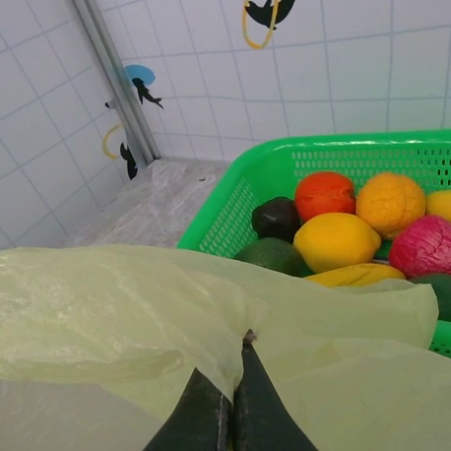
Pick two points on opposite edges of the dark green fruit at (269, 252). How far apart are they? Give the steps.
True size: about 6.5 cm
Endpoints: (246, 246), (304, 263)
Size in pixels = sqrt((304 - 246)^2 + (263 - 246)^2) = 60 px
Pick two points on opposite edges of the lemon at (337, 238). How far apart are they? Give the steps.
True size: about 8.3 cm
Endpoints: (296, 248), (375, 231)
Size in pixels = sqrt((375 - 296)^2 + (248 - 231)^2) = 81 px
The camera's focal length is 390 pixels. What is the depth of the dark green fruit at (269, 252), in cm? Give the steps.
Depth = focal length * true size / size in pixels = 390 * 6.5 / 60 = 42.2 cm
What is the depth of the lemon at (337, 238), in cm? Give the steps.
Depth = focal length * true size / size in pixels = 390 * 8.3 / 81 = 40.0 cm
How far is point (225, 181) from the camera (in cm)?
46.5
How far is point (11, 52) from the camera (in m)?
0.596
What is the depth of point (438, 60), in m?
0.435
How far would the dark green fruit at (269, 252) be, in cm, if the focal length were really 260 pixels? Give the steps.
Depth = focal length * true size / size in pixels = 260 * 6.5 / 60 = 28.2 cm
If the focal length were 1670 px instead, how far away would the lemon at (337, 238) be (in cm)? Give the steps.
Depth = focal length * true size / size in pixels = 1670 * 8.3 / 81 = 171.1 cm
